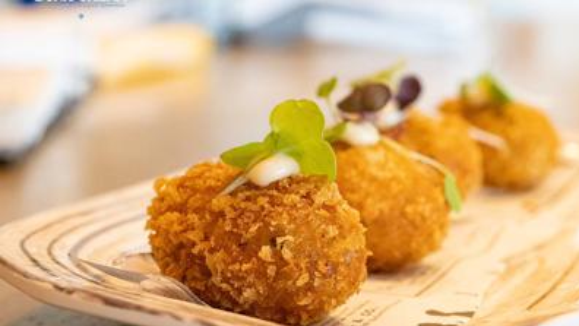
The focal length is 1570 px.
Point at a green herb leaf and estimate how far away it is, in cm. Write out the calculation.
Location: (291, 141)
Opposite edges: (221, 155), (322, 136)
Span in the image = √((322 − 221)² + (155 − 136)²) = 103 px
True span ≈ 2.3 cm
Distance from the camera = focal length × true span ÷ span in the image = 1570 × 2.3 ÷ 103 = 35.1 cm
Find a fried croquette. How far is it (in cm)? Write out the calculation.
Location: (259, 244)
Opposite edges: (148, 212), (364, 268)
Span in the image = √((364 − 148)² + (268 − 212)²) = 223 px
True span ≈ 5.0 cm
Distance from the camera = focal length × true span ÷ span in the image = 1570 × 5.0 ÷ 223 = 35.2 cm
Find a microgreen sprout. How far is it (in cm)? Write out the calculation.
Location: (436, 165)
Opposite edges: (382, 139), (461, 199)
Span in the image = √((461 − 382)² + (199 − 139)²) = 99 px
True span ≈ 2.7 cm
Distance from the camera = focal length × true span ÷ span in the image = 1570 × 2.7 ÷ 99 = 42.8 cm
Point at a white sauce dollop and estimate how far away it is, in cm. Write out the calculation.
Location: (274, 170)
Opposite edges: (247, 177), (296, 163)
Span in the image = √((296 − 247)² + (177 − 163)²) = 51 px
True span ≈ 1.1 cm
Distance from the camera = focal length × true span ÷ span in the image = 1570 × 1.1 ÷ 51 = 33.9 cm
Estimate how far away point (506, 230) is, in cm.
46.3
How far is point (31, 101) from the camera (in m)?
0.576
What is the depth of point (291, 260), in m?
0.350
